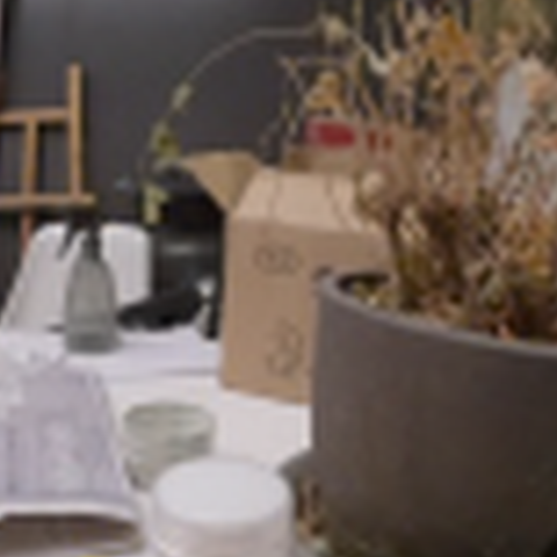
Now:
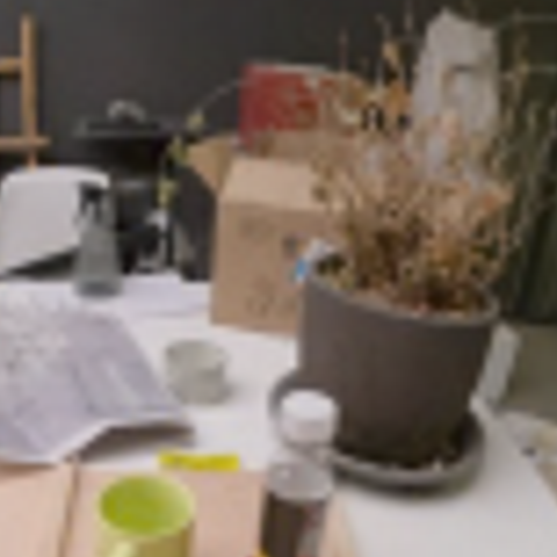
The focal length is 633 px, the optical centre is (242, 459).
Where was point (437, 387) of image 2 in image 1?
[525, 469]
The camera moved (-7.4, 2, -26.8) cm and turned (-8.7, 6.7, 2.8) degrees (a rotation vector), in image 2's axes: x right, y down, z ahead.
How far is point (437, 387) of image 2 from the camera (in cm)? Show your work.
Same point in image 1: (525, 469)
Lens distortion: too large to triangulate
Depth by eye ~ 64.4 cm
